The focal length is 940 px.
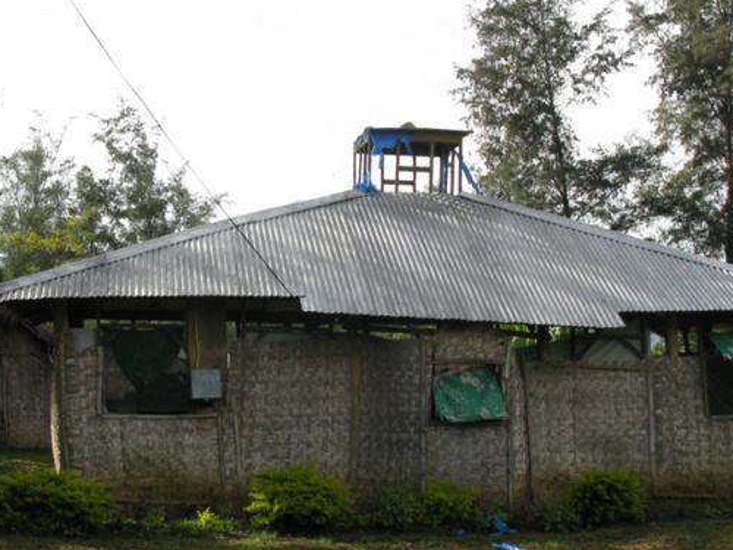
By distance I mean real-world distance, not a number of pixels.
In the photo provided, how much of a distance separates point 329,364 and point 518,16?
15950mm

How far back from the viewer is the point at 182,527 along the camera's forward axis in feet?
33.9

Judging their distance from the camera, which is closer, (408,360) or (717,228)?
(408,360)

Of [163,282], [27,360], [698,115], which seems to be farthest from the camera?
[698,115]

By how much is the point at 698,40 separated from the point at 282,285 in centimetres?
1778

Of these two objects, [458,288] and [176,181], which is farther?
[176,181]

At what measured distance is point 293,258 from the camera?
1167 centimetres

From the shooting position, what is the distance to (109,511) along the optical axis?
10.1 m

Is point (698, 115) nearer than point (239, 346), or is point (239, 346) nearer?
point (239, 346)

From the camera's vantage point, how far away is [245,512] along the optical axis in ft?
35.4

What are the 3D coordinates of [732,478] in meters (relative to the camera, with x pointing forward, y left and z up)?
(12.63, -4.78, -2.66)

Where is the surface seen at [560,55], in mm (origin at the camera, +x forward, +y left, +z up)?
(24510, -5020, 5706)

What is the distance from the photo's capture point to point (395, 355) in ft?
37.6

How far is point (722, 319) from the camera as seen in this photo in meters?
12.9

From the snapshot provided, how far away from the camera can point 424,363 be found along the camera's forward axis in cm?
1150

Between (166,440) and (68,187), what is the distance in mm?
25248

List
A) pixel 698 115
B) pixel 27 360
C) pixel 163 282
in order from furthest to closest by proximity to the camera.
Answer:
1. pixel 698 115
2. pixel 27 360
3. pixel 163 282

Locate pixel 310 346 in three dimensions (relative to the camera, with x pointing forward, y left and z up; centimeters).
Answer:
(1124, 68, -86)

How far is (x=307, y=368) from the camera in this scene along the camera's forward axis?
36.7 ft

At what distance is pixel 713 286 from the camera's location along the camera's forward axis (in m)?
12.7

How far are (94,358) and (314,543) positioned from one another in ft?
10.7

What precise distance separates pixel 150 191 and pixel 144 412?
59.2 feet

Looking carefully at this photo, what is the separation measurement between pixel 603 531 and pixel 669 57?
678 inches
